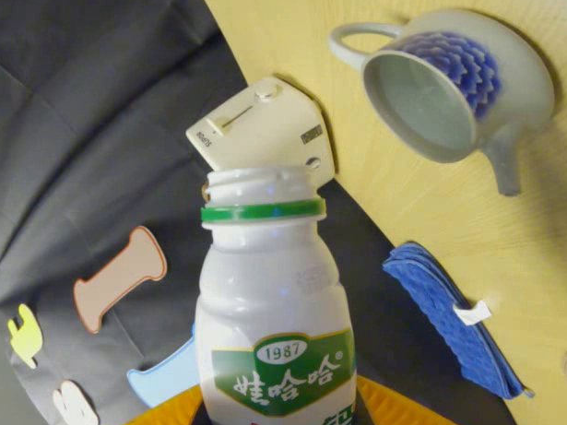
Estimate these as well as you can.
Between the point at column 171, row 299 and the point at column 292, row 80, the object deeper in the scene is the point at column 171, row 299.
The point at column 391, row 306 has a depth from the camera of 47.9 cm.
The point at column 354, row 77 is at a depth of 27.3 cm.
